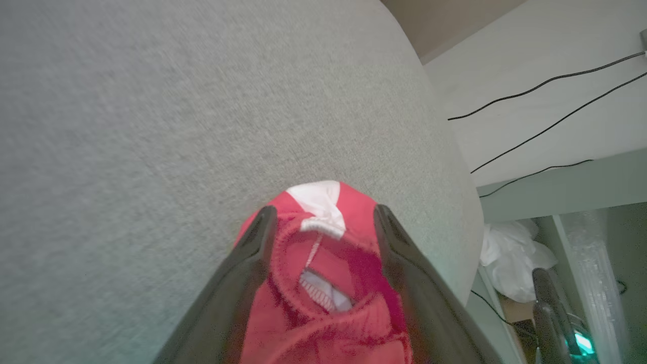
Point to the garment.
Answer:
(354, 273)

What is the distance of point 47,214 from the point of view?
0.073 metres
